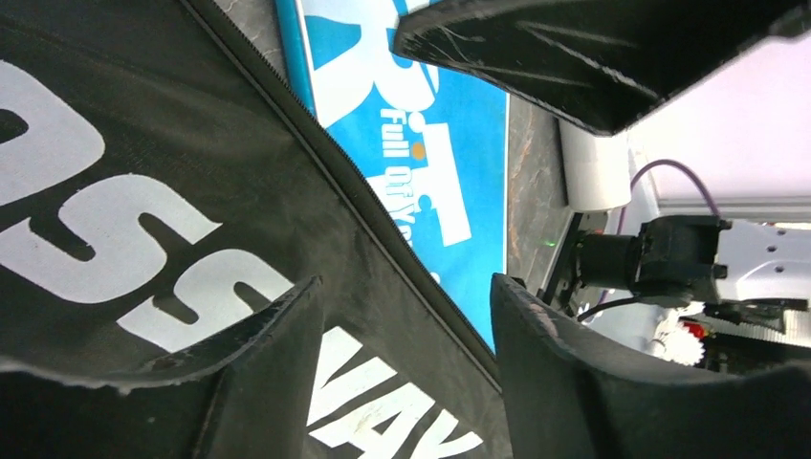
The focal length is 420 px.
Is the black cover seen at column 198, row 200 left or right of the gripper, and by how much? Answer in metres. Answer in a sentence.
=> The arm's lateral step to align the jaws with the black cover seen at column 198, row 200 is 0.079 m left.
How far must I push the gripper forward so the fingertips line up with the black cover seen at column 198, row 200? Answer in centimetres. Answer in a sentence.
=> Depth-wise, along the approach, the black cover seen at column 198, row 200 lies in front of the fingers by 2.9 cm.
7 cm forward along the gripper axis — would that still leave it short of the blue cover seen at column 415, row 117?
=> Yes.
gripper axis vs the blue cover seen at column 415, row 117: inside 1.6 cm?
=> No.
